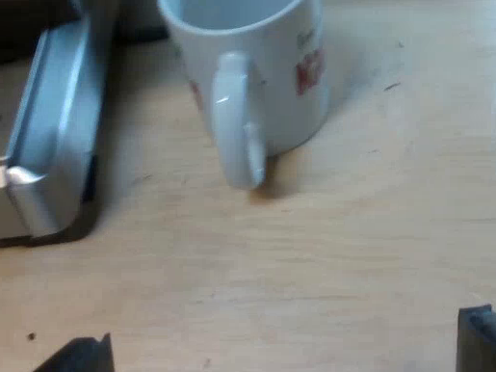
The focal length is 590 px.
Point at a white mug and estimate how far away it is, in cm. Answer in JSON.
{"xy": [250, 67], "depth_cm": 29.1}
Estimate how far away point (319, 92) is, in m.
0.34
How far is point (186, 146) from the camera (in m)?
0.37
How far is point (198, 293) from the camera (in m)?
0.32
